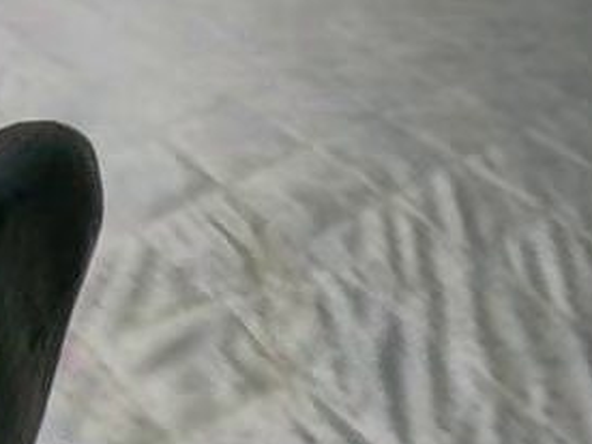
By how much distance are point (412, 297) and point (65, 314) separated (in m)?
0.548

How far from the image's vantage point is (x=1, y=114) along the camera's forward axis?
30.29 inches

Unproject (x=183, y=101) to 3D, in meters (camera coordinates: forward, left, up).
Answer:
(0.804, 0.104, 0.111)

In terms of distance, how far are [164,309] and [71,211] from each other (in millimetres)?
520

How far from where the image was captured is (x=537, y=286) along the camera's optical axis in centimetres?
65.3

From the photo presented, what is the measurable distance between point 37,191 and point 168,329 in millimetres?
519

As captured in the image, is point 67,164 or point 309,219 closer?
point 67,164

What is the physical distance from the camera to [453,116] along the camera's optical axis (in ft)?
2.683

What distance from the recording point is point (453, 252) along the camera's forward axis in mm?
673

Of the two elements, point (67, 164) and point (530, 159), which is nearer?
point (67, 164)

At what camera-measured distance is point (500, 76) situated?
880 millimetres

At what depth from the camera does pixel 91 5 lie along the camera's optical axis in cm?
93.1

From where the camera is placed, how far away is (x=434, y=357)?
1.944 ft

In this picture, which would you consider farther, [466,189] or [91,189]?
[466,189]

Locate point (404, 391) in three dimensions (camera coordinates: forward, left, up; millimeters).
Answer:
(569, -69, -107)

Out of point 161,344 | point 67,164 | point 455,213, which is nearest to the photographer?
point 67,164

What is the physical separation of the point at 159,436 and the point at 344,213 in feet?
0.797

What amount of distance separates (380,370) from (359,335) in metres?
0.032

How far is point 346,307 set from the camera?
0.622m

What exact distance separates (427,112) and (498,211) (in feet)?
0.475

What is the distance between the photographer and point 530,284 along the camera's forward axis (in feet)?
2.138

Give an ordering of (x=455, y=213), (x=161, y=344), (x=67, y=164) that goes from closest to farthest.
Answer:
1. (x=67, y=164)
2. (x=161, y=344)
3. (x=455, y=213)

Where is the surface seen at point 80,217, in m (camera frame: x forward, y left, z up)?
(0.100, 0.024, 0.001)
